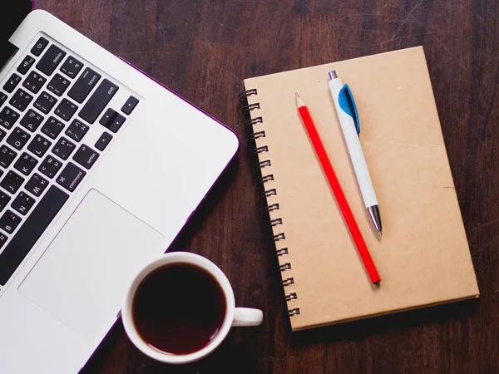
- In this picture, how far from the camera is the kraft paper notebook cover, in cm? Digits only.
= 66.5
- What's the z-distance of the white ballpoint pen from the camera, in cm? Digits only.
= 66.0
- Along the viewing direction, how far away is the red pencil, in cm? Digits only.
= 66.1
- Roughly how far is the white coffee mug at (224, 327) from the kraft paper notebook cover at (397, 182) in the actual scene, in cm? Digits only.
= 19.3
- Where along the depth axis is the blue pen clip, counting from the camera, in cm? Digits only.
= 66.7
- Range to the white coffee mug, in cm? Digits only.
= 59.3
- How distant is the white ballpoint pen at (355, 145) from the red pencil at (337, 191), in cm? Digits only.
= 4.2
